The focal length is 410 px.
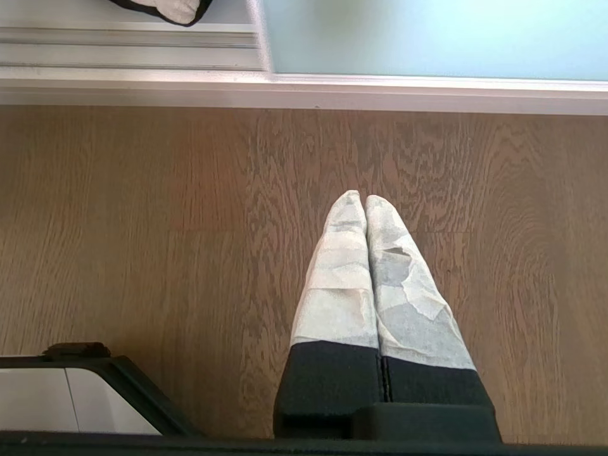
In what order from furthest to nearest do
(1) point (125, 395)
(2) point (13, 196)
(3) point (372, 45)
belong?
(2) point (13, 196), (3) point (372, 45), (1) point (125, 395)

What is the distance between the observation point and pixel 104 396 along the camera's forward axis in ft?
1.339

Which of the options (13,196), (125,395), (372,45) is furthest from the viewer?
(13,196)

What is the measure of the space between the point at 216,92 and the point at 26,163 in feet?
1.153

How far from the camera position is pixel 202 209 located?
2.306ft

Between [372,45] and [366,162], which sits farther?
[366,162]

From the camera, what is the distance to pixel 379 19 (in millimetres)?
533

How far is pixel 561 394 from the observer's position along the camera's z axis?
63.2 centimetres

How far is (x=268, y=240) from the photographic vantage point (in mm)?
690

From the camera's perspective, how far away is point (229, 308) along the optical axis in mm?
670

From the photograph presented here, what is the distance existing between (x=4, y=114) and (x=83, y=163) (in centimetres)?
17.1

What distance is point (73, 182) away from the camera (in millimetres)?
716

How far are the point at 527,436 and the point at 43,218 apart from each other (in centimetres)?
86.4

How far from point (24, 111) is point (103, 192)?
0.698 ft

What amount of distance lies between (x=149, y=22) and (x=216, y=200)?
12.41 inches

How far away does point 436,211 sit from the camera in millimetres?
690

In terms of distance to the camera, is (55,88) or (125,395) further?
(55,88)

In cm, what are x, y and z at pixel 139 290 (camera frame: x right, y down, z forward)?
(-26.9, 10.2, 67.8)

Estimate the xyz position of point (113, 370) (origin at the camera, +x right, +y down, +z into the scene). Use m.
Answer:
(-0.195, 0.146, 0.424)

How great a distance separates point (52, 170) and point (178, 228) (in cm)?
24.4

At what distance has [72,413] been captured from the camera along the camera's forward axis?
0.405m

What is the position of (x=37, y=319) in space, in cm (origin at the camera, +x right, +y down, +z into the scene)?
(-42.8, 14.7, 67.1)

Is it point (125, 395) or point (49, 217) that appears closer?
point (125, 395)
